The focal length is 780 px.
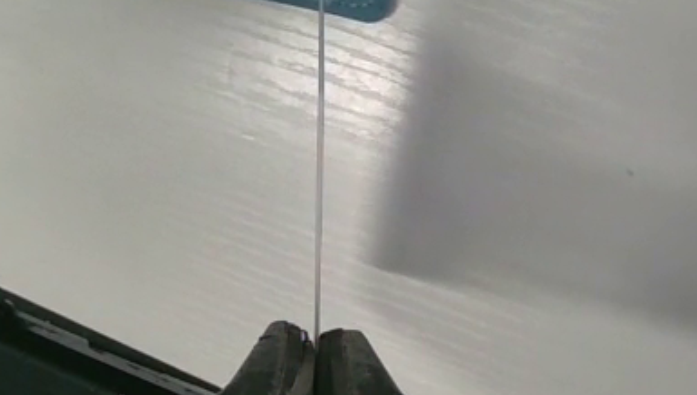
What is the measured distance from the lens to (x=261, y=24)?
20.4 centimetres

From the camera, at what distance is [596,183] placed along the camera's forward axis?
0.184 metres

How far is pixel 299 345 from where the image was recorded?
124mm

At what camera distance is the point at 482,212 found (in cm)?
19.7

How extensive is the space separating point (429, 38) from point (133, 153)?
98mm

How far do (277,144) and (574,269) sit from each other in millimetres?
84

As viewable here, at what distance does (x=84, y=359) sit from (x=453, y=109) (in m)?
0.163

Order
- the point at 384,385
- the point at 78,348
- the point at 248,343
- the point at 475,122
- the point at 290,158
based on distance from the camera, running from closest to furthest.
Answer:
the point at 384,385 < the point at 475,122 < the point at 290,158 < the point at 248,343 < the point at 78,348

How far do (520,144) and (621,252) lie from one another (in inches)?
1.40

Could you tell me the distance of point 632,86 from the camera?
6.88 inches

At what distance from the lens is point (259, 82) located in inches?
8.23

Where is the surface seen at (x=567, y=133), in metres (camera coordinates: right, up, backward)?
(0.051, 0.015, -0.183)

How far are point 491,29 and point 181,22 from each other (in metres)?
0.084

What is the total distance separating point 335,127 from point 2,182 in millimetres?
124

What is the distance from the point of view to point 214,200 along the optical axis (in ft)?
0.744

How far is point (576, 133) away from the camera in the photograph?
183 mm

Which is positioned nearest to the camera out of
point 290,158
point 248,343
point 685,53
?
point 685,53

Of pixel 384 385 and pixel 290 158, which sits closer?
pixel 384 385

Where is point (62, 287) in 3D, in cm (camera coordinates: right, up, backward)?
(-9.8, -3.1, -26.3)

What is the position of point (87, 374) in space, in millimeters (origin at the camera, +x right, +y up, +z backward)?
(-93, -63, -273)

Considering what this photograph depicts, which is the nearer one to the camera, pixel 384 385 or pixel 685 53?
pixel 384 385

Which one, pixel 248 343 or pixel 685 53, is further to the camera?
pixel 248 343

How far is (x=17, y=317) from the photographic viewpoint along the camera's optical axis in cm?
27.8
